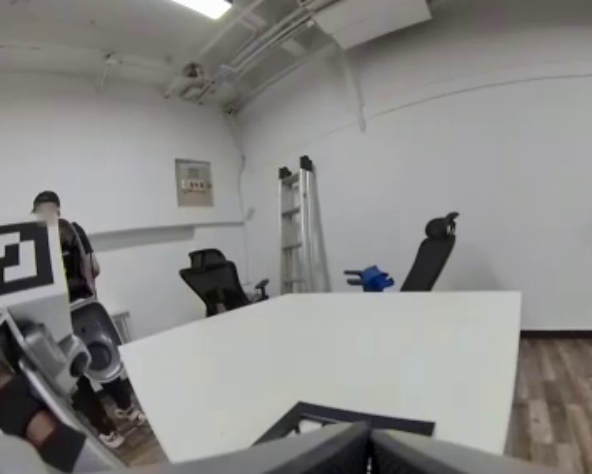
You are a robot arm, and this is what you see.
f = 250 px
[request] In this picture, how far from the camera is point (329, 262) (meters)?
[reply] 2.7 meters
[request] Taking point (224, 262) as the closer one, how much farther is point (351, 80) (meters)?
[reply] 0.4 meters
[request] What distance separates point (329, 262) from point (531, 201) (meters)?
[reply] 2.0 meters
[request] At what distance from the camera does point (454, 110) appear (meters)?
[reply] 1.9 meters
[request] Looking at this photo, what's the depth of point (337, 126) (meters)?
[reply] 2.7 meters
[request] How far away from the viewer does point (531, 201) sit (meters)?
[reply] 1.4 meters
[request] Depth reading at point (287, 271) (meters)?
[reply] 2.8 meters
